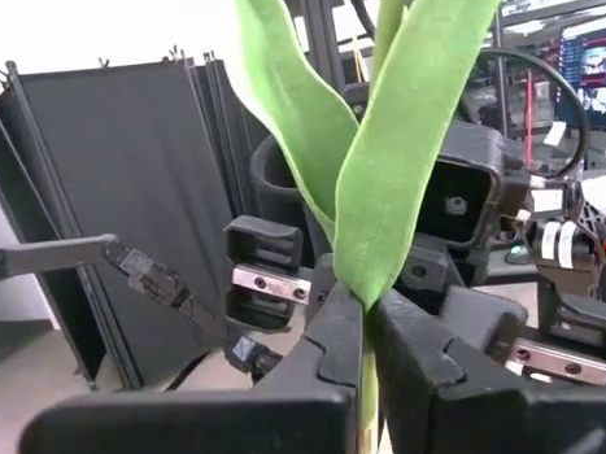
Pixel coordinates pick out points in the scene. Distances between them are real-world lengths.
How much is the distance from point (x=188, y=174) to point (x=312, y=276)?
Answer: 2.36 m
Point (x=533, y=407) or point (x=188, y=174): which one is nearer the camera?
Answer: point (x=533, y=407)
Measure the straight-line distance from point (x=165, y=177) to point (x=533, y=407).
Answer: 2.46 m
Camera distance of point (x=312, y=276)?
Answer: 0.21 m
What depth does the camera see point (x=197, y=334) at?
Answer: 2.59 m
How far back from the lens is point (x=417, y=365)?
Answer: 0.06 m
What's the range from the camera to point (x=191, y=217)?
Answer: 2.48 m
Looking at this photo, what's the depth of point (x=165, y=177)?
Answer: 2.35 m
